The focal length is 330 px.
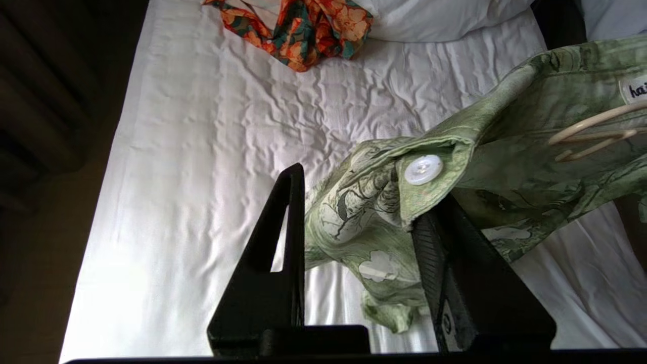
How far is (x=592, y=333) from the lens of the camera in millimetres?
627

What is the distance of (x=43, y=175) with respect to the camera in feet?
4.22

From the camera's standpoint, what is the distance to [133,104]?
75.3 cm

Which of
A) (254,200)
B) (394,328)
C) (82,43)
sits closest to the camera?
(394,328)

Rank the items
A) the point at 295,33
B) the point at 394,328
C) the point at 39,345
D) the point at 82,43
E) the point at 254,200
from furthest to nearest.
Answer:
1. the point at 82,43
2. the point at 39,345
3. the point at 295,33
4. the point at 254,200
5. the point at 394,328

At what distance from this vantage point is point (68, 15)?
1341 mm

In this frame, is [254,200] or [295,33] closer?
[254,200]

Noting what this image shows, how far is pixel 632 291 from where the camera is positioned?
2.207 feet

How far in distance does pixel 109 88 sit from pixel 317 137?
3.998 feet

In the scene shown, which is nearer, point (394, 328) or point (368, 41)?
point (394, 328)

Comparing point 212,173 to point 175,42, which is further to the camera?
point 175,42

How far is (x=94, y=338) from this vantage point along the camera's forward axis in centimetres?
53.9

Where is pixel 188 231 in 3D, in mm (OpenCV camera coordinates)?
(-265, 91, 636)

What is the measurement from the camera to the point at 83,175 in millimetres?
1292

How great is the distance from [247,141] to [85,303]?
16.99 inches

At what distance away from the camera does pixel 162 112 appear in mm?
746

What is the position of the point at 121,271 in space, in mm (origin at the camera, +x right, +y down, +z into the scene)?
(-369, 158, 589)

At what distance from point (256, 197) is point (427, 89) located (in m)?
0.54

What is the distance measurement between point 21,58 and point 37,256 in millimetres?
694

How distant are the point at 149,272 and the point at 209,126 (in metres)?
0.34

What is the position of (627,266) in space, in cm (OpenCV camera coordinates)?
(66.5, 17.8, 69.6)

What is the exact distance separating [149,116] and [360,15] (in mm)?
568

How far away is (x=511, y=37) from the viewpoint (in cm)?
98.1
